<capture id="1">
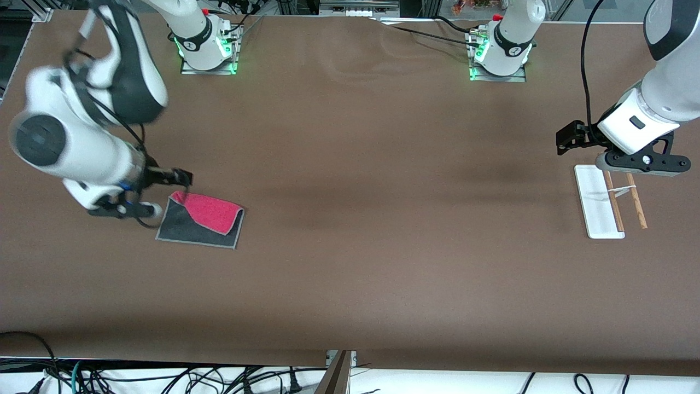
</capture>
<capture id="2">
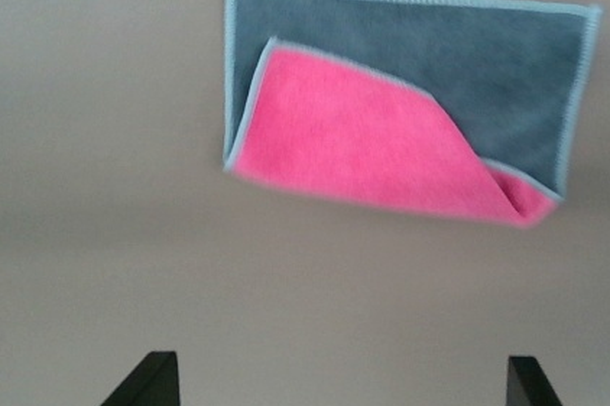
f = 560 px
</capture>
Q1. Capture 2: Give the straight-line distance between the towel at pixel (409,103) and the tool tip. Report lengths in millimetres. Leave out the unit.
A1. 238

